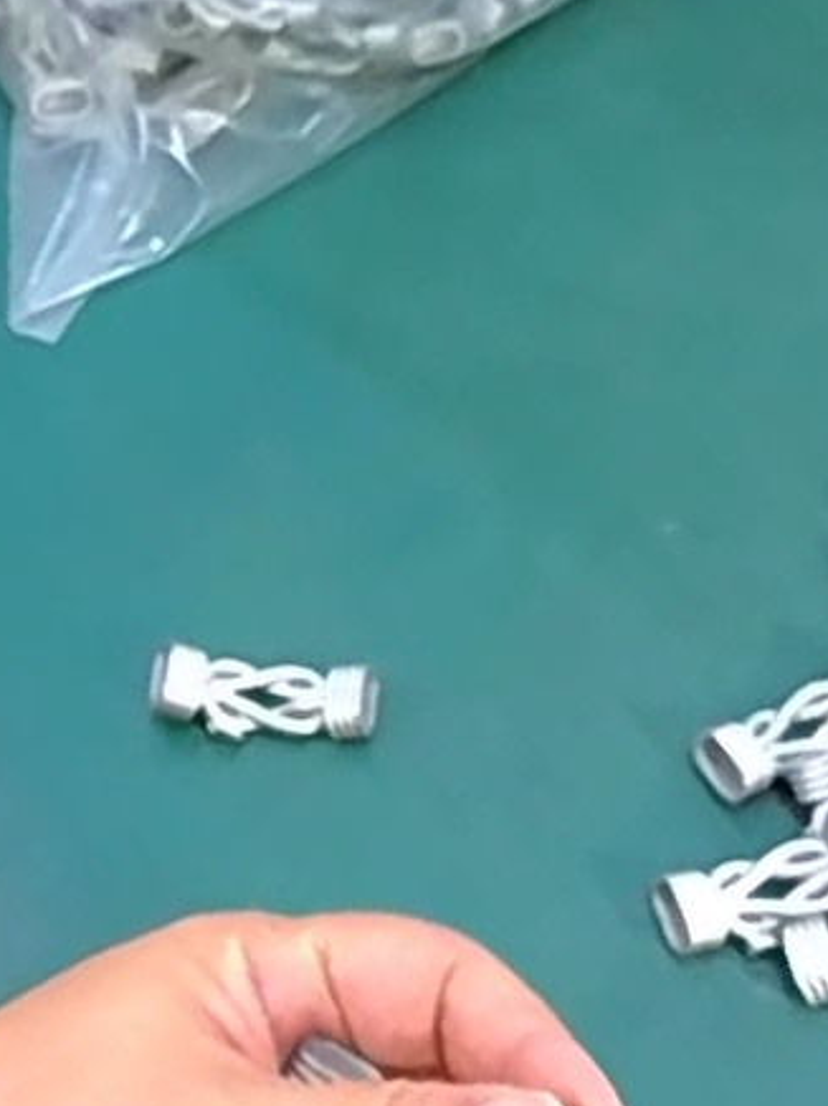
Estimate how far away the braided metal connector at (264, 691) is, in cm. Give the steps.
Edges: (149, 687), (378, 713)
Real size: about 4.6 cm
Apparent size = sqrt((378 - 149)^2 + (713 - 687)^2) = 230 px
Focal length: about 1720 px
Distance from the camera = focal length * real size / apparent size = 1720 * 4.6 / 230 = 34.4 cm
